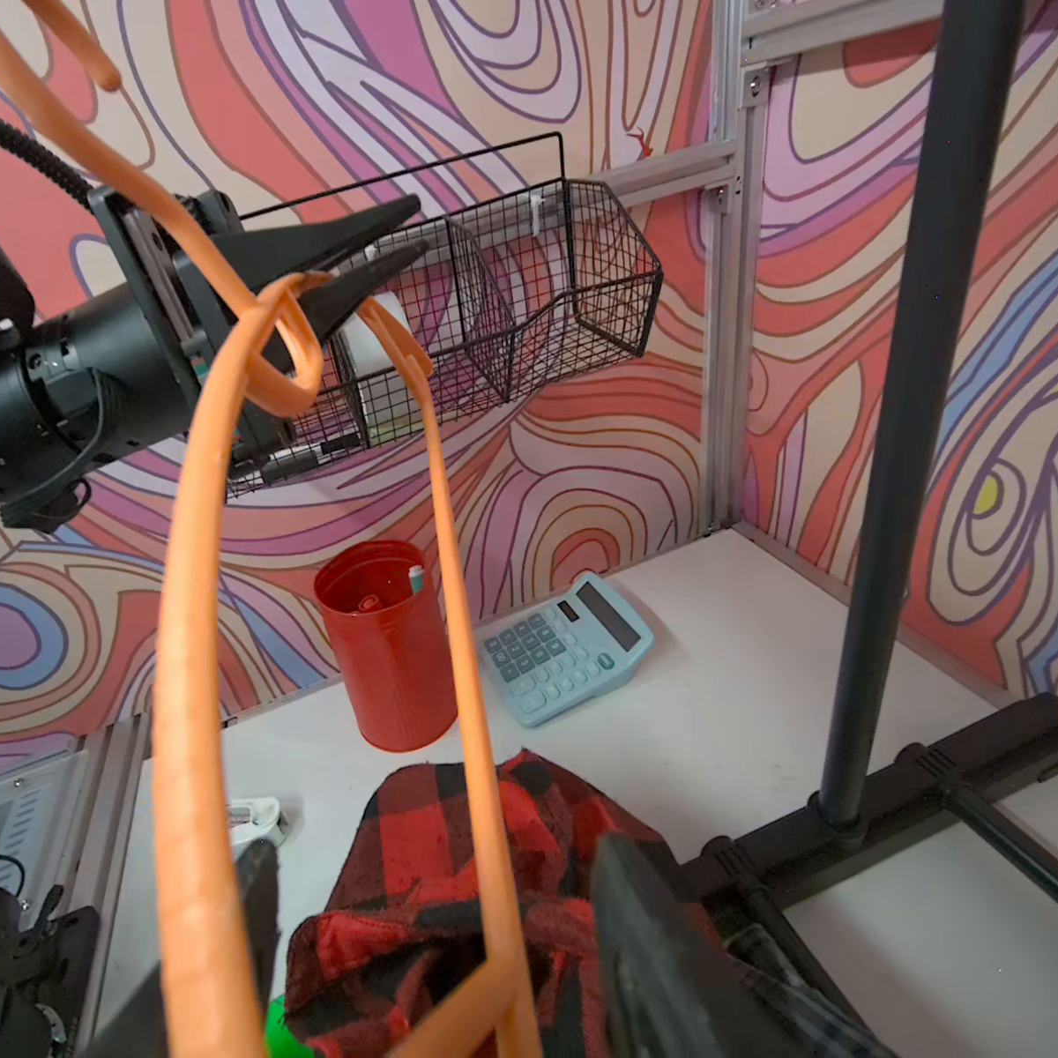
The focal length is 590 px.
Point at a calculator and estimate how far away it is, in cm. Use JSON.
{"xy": [569, 651], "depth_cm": 57.7}
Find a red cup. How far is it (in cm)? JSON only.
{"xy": [386, 629], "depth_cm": 48.0}
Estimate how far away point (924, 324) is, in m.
0.237
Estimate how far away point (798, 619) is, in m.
0.584
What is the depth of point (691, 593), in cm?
64.1
